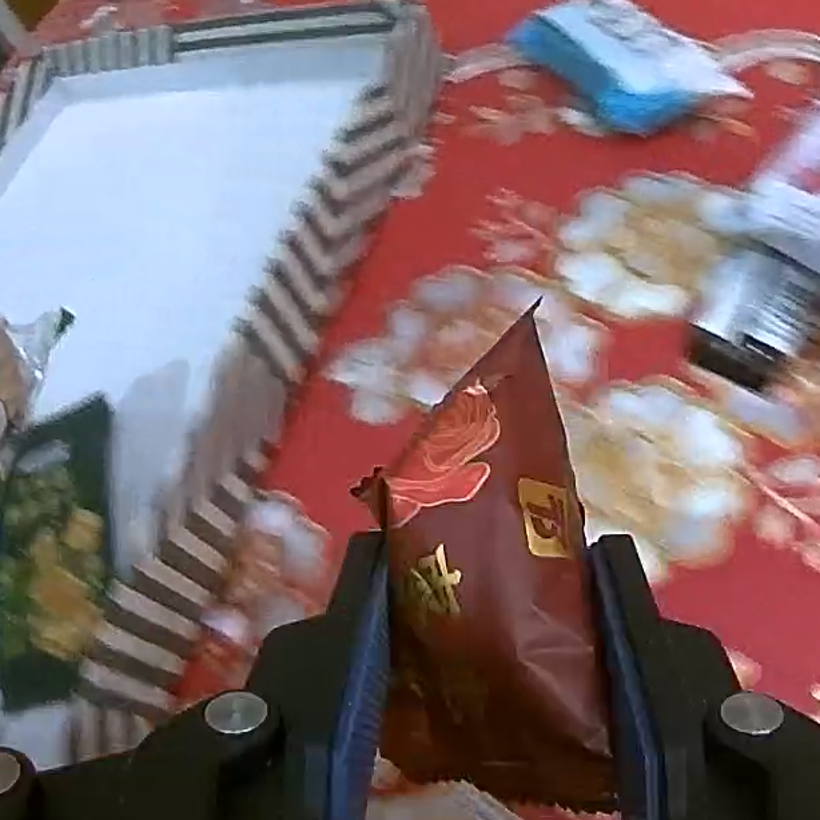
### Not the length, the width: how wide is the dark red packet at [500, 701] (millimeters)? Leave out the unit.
25

